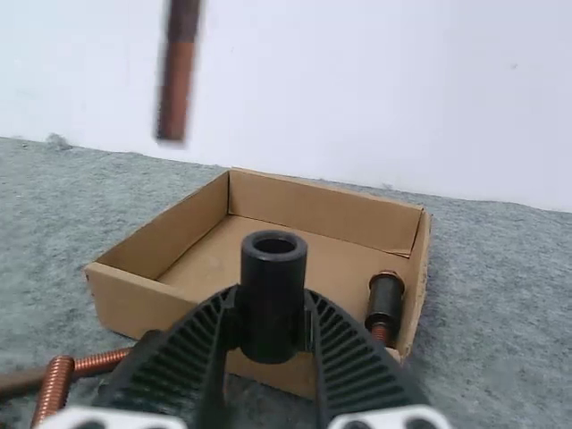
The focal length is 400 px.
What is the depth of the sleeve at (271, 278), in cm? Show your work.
True size ≈ 3.8 cm
Edges: (268, 363), (274, 230)
Size in the image = √((274 − 268)² + (363 − 230)²) = 133 px
Depth = focal length × true size / size in the image = 400 × 3.8 / 133 = 11.4 cm
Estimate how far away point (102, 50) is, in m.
0.436
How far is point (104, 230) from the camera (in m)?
0.311
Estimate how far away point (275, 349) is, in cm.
11.4
